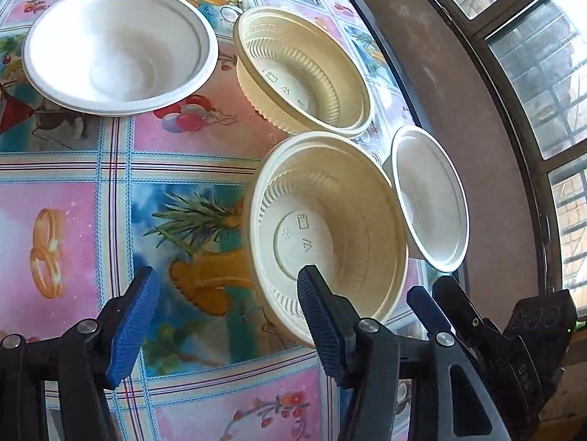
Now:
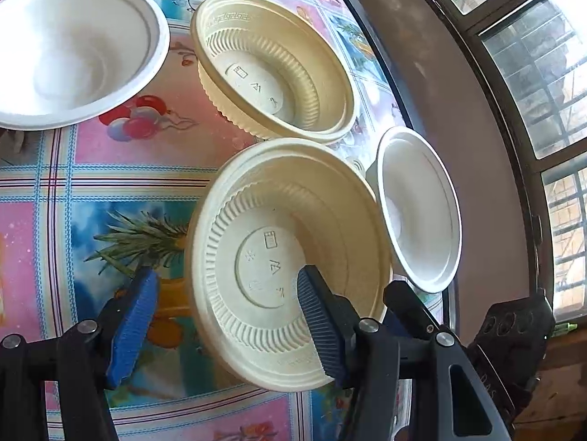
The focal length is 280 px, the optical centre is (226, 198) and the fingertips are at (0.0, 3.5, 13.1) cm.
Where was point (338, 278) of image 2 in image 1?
[360, 259]
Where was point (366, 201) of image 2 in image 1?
[384, 189]
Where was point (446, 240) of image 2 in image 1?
[455, 227]
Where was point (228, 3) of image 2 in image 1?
[260, 16]
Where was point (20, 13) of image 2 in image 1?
[75, 15]
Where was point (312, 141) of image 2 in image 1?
[337, 134]
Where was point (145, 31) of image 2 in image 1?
[195, 38]
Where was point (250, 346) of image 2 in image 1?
[288, 316]
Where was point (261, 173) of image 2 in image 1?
[296, 162]
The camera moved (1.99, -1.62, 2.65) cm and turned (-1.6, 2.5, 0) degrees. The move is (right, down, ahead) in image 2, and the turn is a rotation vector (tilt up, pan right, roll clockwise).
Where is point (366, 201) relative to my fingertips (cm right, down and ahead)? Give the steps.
Same point in image 1: (384, 189)
Lens distortion: too large to triangulate
Depth: about 17.2 cm
Right of the camera: about 9.4 cm
Down from the camera: about 0.2 cm
Offset = (right, down, depth) - fingertips = (9.4, 0.2, 17.2) - (0.0, 3.5, 13.1) = (9.4, -3.3, 4.1) cm
If I closed now, would that point be between the fingertips? no
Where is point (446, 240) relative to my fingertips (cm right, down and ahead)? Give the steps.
Same point in image 1: (455, 227)
Lens distortion: too large to triangulate
Depth: about 21.6 cm
Right of the camera: about 22.3 cm
Down from the camera: about 4.3 cm
Offset = (right, down, depth) - fingertips = (22.3, 4.3, 21.6) - (0.0, 3.5, 13.1) = (22.3, 0.8, 8.5) cm
If I closed now, would that point be between the fingertips? no
